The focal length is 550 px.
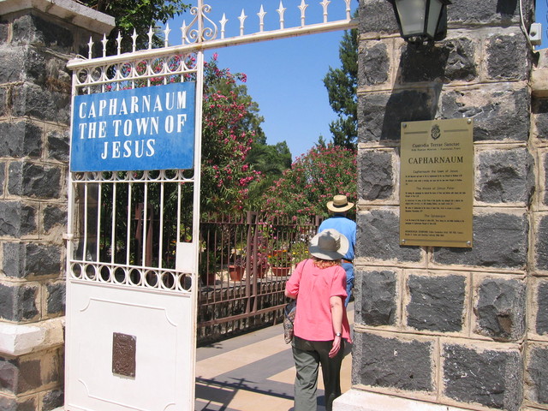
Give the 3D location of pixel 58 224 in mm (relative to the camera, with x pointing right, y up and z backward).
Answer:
(-1772, -159, -4566)

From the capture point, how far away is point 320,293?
3.98 meters

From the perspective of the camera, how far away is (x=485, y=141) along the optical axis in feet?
9.40

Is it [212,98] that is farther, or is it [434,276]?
[212,98]

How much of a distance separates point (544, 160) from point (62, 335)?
3.74 metres

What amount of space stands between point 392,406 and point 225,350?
14.9 ft

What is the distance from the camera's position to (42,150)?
175 inches

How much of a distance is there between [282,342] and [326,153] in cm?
1184

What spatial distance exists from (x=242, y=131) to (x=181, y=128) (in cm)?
451

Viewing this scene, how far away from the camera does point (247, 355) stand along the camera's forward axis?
692 centimetres

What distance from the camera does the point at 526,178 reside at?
2777 millimetres

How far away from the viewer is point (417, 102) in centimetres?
303

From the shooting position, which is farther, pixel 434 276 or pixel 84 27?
pixel 84 27

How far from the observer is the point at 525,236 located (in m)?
2.77

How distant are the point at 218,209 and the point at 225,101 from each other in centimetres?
160

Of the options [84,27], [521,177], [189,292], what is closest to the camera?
[521,177]

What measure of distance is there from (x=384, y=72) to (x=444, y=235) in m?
0.97

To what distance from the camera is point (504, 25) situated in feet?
9.36

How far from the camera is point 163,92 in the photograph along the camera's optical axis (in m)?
4.06

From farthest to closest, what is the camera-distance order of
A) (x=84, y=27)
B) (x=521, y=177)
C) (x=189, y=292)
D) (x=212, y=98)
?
(x=212, y=98), (x=84, y=27), (x=189, y=292), (x=521, y=177)

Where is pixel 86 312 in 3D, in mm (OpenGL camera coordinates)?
(-1472, -835, -4348)

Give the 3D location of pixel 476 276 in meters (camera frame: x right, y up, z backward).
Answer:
(1.04, -0.36, -2.84)

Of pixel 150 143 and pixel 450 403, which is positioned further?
pixel 150 143
